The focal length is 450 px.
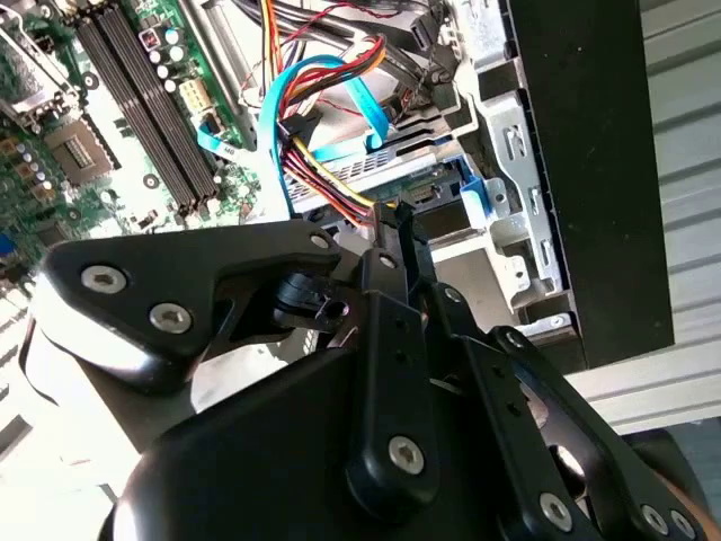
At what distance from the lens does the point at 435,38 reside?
0.744 ft

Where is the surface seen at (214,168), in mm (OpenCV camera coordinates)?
(-105, -72, 322)

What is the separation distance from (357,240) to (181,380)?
0.075m

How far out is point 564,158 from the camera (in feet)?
0.492

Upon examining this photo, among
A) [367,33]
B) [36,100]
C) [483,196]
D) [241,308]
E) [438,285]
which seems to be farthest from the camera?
[36,100]

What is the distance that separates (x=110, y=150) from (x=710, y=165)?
436mm

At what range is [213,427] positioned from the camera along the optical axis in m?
0.062

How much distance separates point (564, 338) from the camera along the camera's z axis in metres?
0.186

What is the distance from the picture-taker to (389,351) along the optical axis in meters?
0.085

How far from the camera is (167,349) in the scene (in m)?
0.068

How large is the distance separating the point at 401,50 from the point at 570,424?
0.203m

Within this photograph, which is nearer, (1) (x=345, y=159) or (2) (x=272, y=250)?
(2) (x=272, y=250)

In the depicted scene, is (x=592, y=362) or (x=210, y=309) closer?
(x=210, y=309)

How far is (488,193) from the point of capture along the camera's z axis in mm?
173

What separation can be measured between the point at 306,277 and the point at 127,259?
0.139 ft

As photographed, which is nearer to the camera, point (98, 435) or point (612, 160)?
point (98, 435)

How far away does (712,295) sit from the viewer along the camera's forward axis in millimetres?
369

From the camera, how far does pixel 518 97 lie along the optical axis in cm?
14.8

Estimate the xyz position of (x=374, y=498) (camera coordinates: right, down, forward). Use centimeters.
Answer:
(0.2, 3.2, 6.1)

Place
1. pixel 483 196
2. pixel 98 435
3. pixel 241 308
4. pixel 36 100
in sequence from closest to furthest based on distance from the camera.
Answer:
pixel 98 435, pixel 241 308, pixel 483 196, pixel 36 100

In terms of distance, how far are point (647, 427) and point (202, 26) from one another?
52.4cm

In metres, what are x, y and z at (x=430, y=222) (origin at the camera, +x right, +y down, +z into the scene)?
(0.030, -0.019, 0.186)

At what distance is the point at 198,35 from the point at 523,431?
30.8cm
